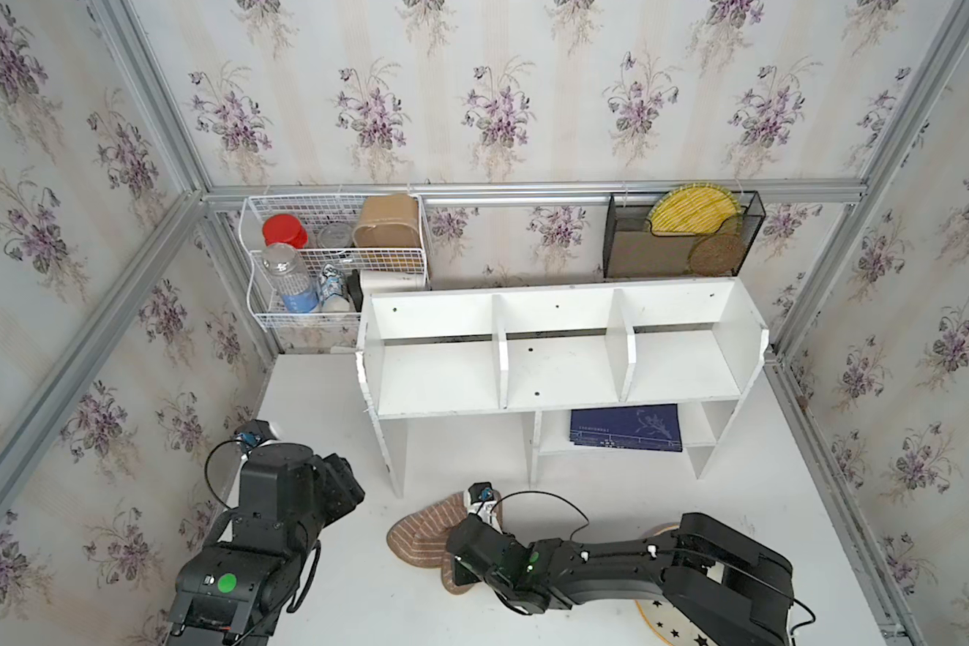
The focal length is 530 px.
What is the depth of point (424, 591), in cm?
88.2
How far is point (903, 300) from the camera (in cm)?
92.9
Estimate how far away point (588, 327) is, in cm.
87.7
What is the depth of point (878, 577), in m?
0.927
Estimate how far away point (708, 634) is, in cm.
50.9
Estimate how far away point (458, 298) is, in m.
0.816
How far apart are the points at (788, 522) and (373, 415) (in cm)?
74.9
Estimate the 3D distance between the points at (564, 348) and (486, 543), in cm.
36.2
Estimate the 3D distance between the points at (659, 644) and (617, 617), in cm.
7.2
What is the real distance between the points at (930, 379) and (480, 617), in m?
0.841
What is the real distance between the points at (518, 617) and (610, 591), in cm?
31.4
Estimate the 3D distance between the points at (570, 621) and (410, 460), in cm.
42.3
